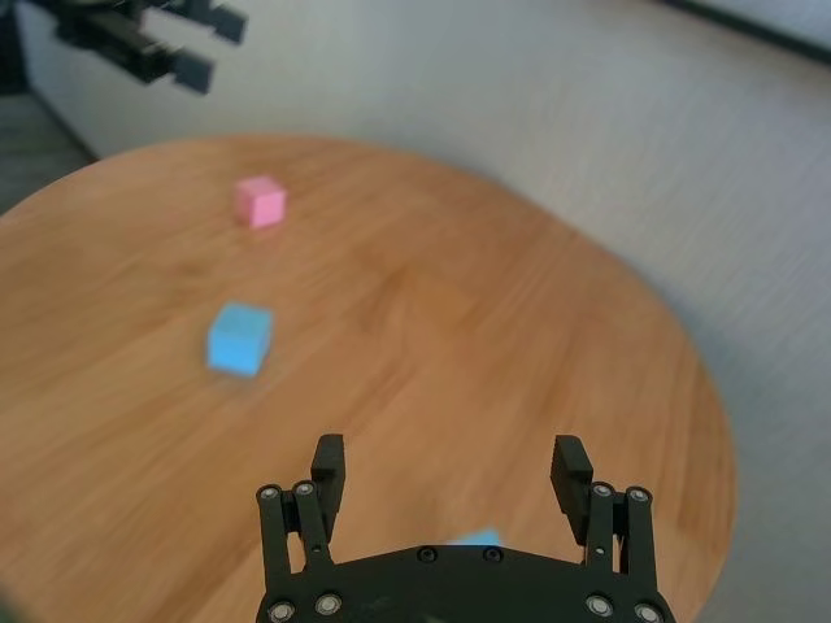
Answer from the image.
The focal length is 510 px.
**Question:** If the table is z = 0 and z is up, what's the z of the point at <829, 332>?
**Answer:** 0.048 m

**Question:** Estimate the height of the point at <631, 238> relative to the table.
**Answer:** 0.025 m

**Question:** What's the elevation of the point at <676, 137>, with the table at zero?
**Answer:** 0.138 m

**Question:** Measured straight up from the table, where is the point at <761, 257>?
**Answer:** 0.077 m

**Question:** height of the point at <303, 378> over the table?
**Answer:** 0.000 m

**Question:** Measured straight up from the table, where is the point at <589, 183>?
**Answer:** 0.054 m

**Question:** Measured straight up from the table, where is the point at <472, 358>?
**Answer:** 0.000 m

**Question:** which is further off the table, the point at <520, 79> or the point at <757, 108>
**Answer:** The point at <757, 108>

